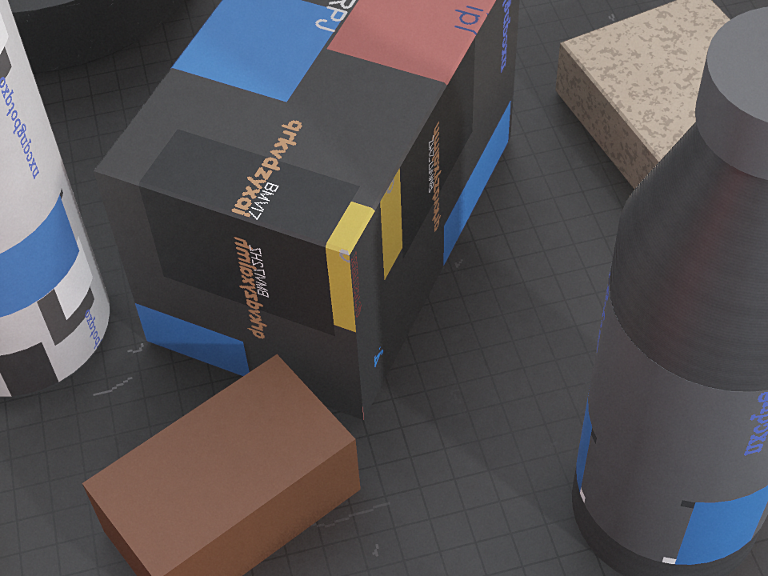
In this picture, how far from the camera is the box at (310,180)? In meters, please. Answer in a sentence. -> The distance between the lens and the box at (310,180) is 0.318 m.
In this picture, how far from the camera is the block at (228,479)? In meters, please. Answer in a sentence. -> The distance between the lens and the block at (228,479) is 0.325 m.
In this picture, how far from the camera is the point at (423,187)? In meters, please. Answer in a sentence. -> The distance between the lens and the point at (423,187) is 0.347 m.
